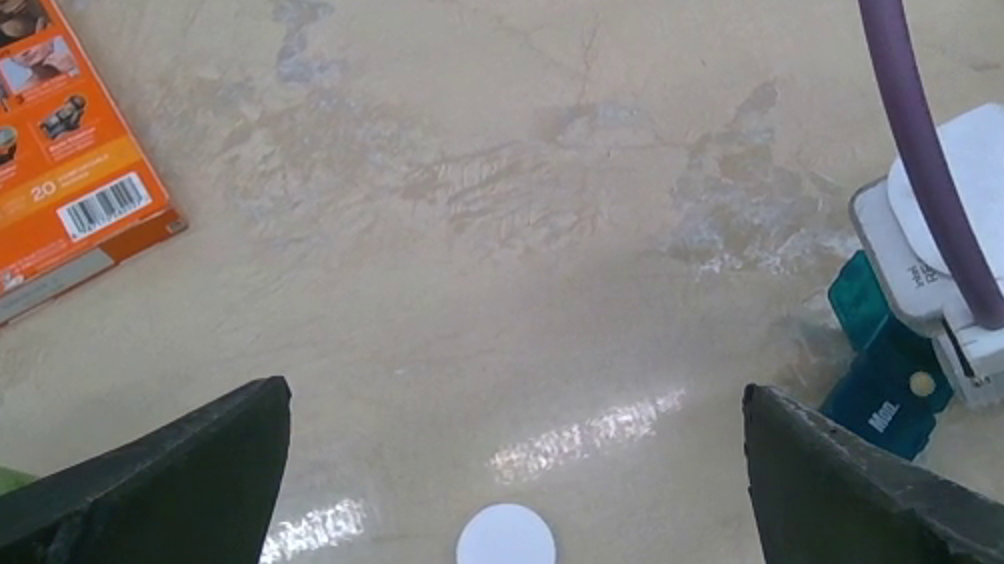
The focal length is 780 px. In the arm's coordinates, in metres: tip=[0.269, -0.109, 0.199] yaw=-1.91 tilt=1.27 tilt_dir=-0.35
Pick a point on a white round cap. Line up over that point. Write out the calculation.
White round cap: pixel (507, 551)
Where the gripper would land: (515, 518)
Error right in the picture ≈ -0.003 m
Error up in the picture ≈ -0.013 m
Picture right, in the arm's axes = (cos(yaw), sin(yaw)) = (cos(-1.91), sin(-1.91)) = (-0.333, -0.943)
Picture up, in the arm's axes = (-sin(yaw), cos(yaw)) = (0.943, -0.333)
Move = error right × picture right + error up × picture up = -0.003 × (-0.333, -0.943) + (-0.013) × (0.943, -0.333) = (-0.011, 0.007) m
Target = tip + move = (0.269, -0.109) + (-0.011, 0.007) = (0.258, -0.102) m
Distance to move = √((-0.011)² + 0.007²) = 0.013 m
Lined up before moving (within 0.02 m)? 0.013 < 0.02, so yes
